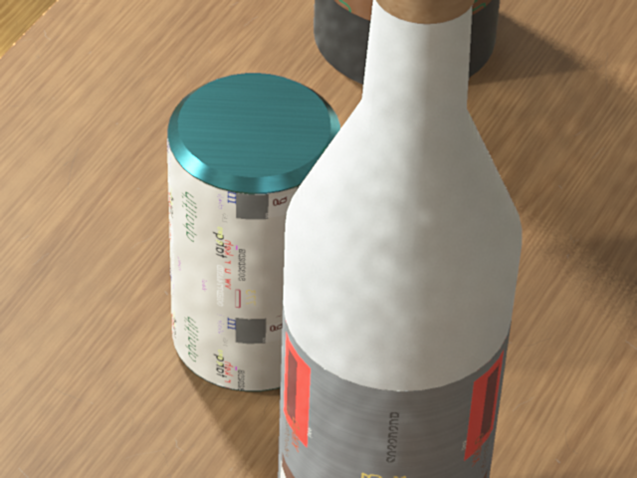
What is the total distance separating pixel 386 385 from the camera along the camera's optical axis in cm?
70.0

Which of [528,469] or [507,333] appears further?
[528,469]

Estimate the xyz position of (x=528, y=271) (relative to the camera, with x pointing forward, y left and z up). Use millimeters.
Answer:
(947, -91, -14)

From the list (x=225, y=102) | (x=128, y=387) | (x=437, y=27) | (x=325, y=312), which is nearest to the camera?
(x=437, y=27)

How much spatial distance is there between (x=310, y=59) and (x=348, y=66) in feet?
0.076

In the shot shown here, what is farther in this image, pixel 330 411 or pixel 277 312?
pixel 277 312

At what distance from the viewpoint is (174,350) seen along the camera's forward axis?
90.9 cm

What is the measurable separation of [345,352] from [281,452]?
91 millimetres

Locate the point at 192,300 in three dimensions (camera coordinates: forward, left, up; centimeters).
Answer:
(86.4, 5.0, -2.4)

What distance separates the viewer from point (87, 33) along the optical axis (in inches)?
41.21

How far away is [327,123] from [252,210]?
0.150ft

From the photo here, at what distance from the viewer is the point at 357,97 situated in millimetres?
1021

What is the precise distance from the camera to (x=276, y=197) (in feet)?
2.661

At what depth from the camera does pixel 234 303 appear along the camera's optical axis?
852 mm

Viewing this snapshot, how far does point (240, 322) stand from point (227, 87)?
93mm

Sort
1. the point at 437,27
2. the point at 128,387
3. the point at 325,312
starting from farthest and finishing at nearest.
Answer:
the point at 128,387 > the point at 325,312 > the point at 437,27

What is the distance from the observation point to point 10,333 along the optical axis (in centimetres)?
91.3

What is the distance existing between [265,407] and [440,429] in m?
0.180

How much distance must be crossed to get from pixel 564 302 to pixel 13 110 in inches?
10.65

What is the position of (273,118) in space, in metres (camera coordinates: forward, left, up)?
(0.830, 0.017, 0.046)

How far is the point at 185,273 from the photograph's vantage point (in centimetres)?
85.7

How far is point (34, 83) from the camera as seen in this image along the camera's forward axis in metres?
1.021

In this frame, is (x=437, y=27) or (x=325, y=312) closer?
(x=437, y=27)
